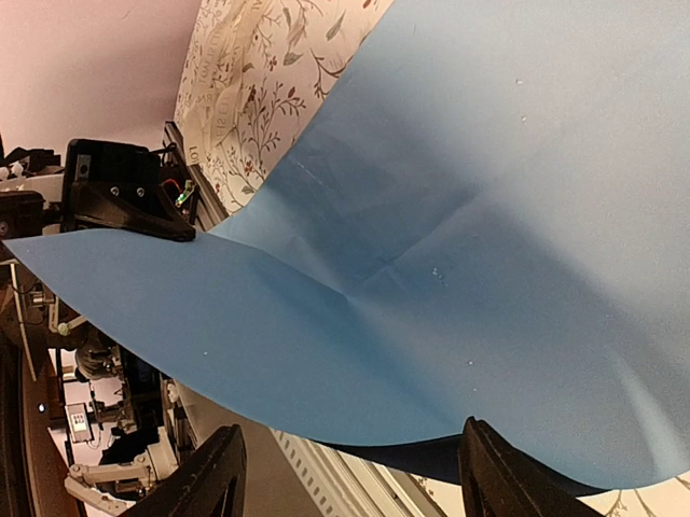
the spot at pixel (432, 322) behind the spot at pixel (603, 269) (depth):
66 millimetres
the spot at pixel (599, 228) z-depth:
115 millimetres
the spot at pixel (249, 77) camera depth:
339 millimetres
Euclidean distance the spot at pixel (202, 172) to the spot at pixel (603, 269):
478 millimetres
